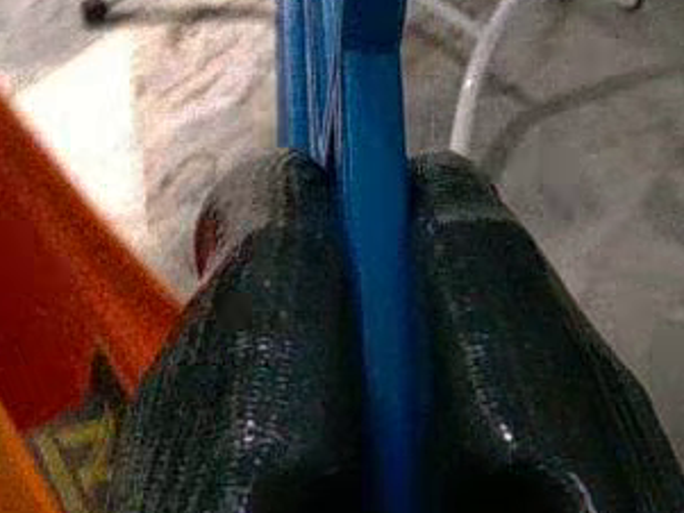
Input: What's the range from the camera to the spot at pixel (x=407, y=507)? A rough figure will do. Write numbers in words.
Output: Three inches.
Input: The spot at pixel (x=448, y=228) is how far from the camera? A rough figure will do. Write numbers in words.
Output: Three inches.
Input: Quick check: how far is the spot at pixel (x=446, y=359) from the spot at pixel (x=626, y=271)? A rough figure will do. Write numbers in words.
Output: Forty-two inches.
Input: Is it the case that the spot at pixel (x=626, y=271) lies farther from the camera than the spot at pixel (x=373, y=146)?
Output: Yes.
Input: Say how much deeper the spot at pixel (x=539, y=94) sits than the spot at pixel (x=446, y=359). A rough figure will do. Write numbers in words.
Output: Forty-five inches.
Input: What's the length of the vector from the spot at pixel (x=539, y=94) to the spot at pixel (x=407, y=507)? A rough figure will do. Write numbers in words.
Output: Forty-six inches.
